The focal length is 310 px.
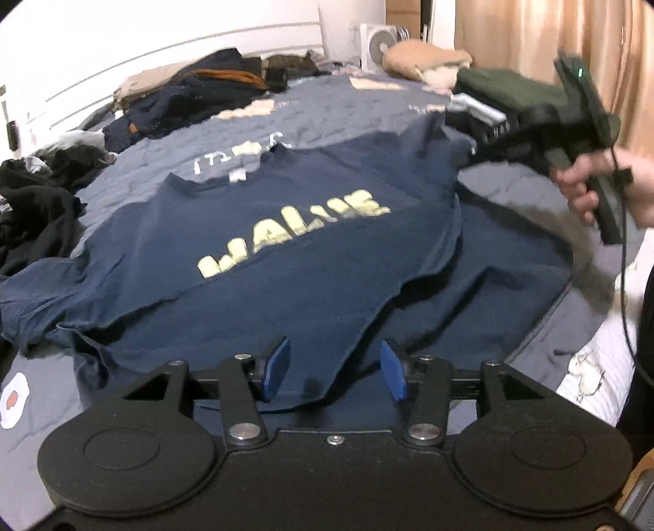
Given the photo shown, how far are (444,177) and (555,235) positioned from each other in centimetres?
17.7

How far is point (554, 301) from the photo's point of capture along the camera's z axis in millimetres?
248

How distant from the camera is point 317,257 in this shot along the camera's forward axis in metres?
0.29

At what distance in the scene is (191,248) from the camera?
0.31 meters

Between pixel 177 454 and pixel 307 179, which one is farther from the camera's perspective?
pixel 307 179

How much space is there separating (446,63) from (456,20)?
14.86 inches

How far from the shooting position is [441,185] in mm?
393

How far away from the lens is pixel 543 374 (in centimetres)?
20.4

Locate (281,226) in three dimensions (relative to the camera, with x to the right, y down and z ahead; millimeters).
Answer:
(-59, -46, 329)

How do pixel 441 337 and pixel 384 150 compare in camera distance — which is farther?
pixel 384 150

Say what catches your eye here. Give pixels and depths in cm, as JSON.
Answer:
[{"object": "navy T-shirt", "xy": [285, 286], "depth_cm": 26.0}]

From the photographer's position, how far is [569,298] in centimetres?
25.5

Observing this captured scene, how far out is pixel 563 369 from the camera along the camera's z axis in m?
0.20

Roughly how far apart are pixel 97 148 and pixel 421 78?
1471 millimetres

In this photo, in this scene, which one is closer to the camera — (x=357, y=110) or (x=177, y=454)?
(x=177, y=454)

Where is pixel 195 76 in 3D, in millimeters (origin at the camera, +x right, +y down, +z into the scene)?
(-435, -603, 742)

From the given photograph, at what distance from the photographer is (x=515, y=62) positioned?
1097mm

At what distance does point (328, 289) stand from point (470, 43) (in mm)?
1857
